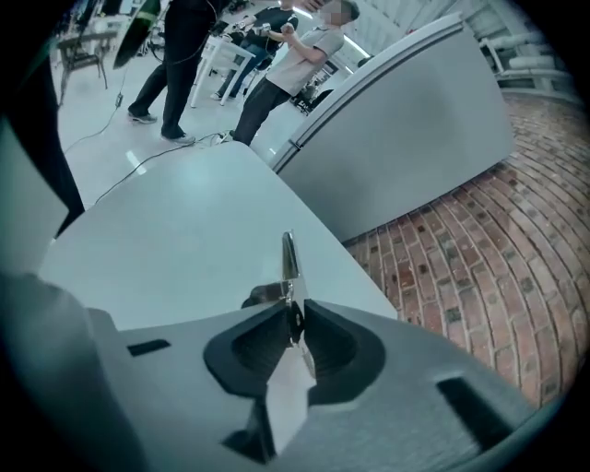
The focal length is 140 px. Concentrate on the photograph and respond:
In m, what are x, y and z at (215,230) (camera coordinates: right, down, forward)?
(-0.083, -0.003, 0.131)

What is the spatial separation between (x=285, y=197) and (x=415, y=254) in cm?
53.8

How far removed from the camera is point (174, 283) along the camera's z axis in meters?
0.090

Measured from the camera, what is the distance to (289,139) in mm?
465

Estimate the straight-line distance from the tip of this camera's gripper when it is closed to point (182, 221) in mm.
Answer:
121

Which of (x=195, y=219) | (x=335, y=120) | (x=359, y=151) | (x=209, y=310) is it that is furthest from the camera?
(x=359, y=151)

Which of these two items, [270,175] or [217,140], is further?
[217,140]

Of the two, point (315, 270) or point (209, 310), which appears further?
point (315, 270)

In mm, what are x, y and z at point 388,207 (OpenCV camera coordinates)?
(394, -106, 525)

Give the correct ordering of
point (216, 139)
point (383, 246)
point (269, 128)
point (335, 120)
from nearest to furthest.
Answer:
point (335, 120) < point (383, 246) < point (216, 139) < point (269, 128)

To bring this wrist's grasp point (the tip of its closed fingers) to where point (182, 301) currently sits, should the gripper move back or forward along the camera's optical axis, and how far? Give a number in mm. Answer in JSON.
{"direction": "back", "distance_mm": 18}

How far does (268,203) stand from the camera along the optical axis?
18.7cm

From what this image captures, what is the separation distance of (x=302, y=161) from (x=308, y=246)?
43.8 centimetres

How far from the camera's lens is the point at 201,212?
127mm

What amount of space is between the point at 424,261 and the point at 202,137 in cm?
178.4

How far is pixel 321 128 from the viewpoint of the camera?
1.369 ft

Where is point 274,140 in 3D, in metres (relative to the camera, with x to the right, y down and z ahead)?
(-0.322, -1.365, 1.829)

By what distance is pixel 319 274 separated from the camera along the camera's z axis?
20.1cm

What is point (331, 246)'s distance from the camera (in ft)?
0.806

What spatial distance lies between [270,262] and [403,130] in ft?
1.821

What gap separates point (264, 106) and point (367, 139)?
0.966m

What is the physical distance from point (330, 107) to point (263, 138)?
1683 millimetres

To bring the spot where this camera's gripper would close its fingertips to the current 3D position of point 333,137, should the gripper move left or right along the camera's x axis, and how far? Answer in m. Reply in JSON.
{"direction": "right", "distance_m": 0.138}

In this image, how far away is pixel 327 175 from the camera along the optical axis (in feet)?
1.731

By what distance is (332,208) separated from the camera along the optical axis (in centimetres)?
62.5

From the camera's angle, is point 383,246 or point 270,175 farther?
point 383,246

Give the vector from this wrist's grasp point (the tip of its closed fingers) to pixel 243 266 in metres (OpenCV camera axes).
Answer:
(-0.047, -0.018, 0.030)
